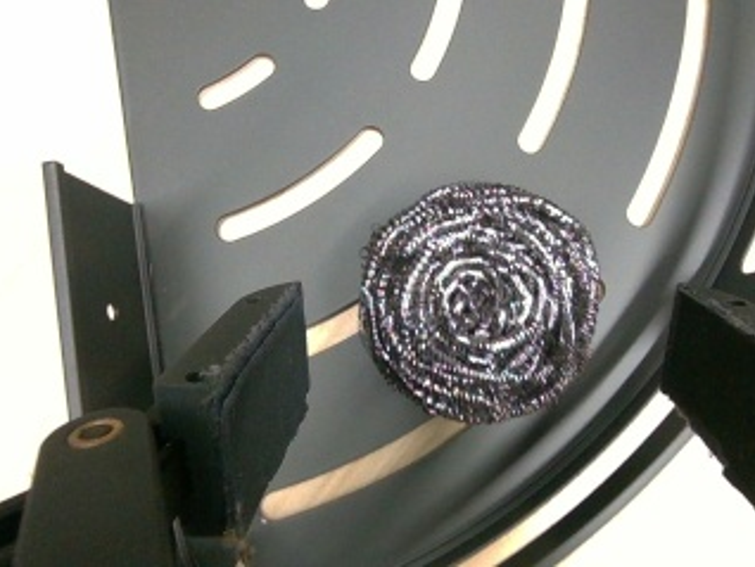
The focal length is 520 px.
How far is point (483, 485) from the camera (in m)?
0.149
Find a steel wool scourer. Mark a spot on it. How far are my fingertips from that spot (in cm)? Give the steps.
Where the fingertips would meet: pixel (485, 316), depth ≈ 11.4 cm
Steel wool scourer: pixel (480, 302), depth ≈ 11.3 cm
Forward = object depth - fingertip depth = 11.3 - 11.4 = -0.1 cm
Right of the fingertips ≈ -0.1 cm
Down from the fingertips ≈ -0.3 cm
Straight-line distance = √(forward² + right² + down²) = √((-0.1)² + (-0.1)² + (-0.3)²) = 0.3 cm
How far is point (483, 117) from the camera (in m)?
0.162
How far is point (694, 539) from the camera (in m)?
0.151
